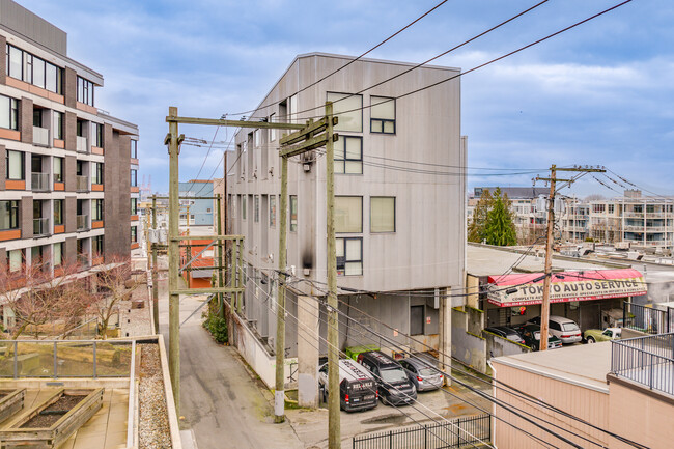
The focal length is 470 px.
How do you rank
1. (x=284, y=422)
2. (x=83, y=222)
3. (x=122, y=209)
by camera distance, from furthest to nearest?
(x=122, y=209), (x=83, y=222), (x=284, y=422)

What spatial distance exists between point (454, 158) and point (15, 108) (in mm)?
25888

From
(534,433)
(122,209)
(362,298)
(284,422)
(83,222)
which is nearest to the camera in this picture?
(534,433)

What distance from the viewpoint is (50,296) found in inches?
956

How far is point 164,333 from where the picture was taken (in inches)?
1489

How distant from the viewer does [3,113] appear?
27172 millimetres

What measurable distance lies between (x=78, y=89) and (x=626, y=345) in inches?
1511

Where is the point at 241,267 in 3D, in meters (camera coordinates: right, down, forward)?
(-3.28, 1.45, 16.11)

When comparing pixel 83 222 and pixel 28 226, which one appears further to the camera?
pixel 83 222

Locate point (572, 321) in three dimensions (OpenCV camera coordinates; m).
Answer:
(15.32, 6.33, 30.58)

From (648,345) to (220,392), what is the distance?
60.5 feet

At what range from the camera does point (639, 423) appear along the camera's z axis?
11.3 meters

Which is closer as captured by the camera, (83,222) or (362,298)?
(362,298)

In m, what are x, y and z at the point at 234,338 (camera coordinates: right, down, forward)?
(-7.16, 8.00, 33.03)

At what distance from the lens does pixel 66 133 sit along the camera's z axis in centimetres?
3359

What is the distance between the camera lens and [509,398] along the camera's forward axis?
52.1ft

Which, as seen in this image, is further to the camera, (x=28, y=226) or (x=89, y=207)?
(x=89, y=207)

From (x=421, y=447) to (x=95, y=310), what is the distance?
76.7 feet

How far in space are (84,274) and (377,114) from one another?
25.9 meters

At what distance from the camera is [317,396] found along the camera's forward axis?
68.3 feet

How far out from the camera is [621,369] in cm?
1210

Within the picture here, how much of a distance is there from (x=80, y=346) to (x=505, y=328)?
2380cm

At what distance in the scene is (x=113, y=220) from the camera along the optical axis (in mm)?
43094
